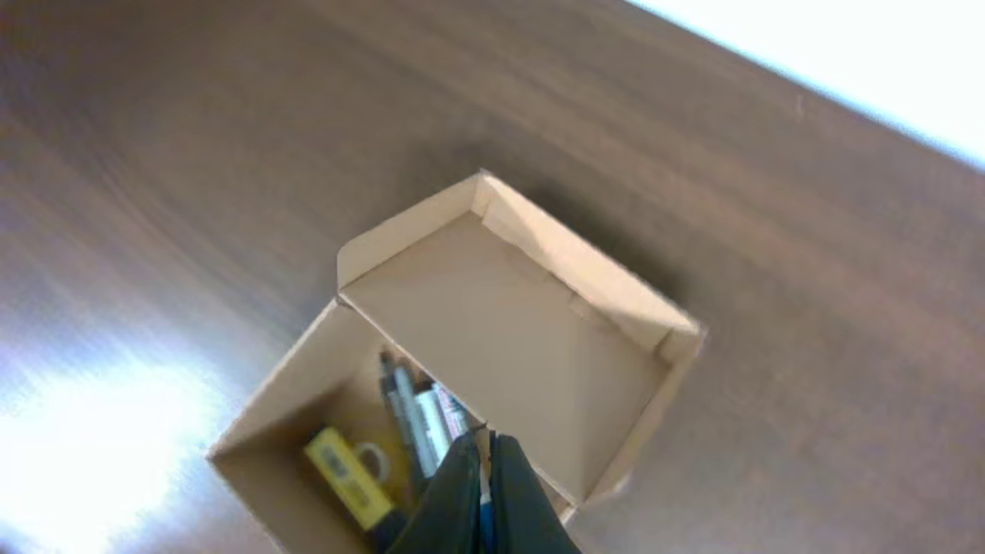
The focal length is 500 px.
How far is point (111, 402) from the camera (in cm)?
46.8
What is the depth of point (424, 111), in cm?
46.1
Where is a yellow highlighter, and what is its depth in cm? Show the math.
Position in the image: (380, 520)
Edge pixels: (341, 499), (371, 477)
Size in the image = √((371 - 341)² + (499 - 477)²) = 37 px
Physical size ≈ 2.6 cm
Depth = focal length · physical size / size in the image = 500 · 2.6 / 37 = 35.1 cm
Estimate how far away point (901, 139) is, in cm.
36.2
